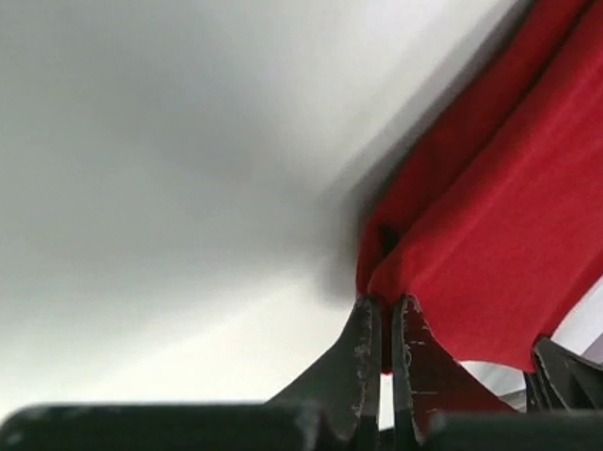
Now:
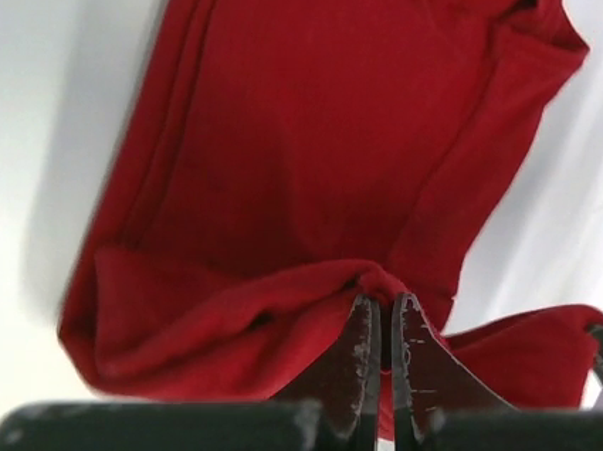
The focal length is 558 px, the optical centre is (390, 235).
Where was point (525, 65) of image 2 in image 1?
out of view
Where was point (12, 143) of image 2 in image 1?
out of view
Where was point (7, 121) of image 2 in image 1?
out of view
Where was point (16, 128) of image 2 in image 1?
out of view
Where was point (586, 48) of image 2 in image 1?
out of view
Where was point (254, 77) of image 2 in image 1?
out of view
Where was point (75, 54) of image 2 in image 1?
out of view
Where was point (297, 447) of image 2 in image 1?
on the gripper
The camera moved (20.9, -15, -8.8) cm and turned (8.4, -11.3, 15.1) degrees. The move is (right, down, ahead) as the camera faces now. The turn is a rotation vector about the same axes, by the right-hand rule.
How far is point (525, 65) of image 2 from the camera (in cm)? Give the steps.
Match in image 1: out of view, so can't triangulate
Estimated depth ≈ 33.4 cm
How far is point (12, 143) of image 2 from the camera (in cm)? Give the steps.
Match in image 1: out of view, so can't triangulate
Estimated depth ≈ 18.5 cm
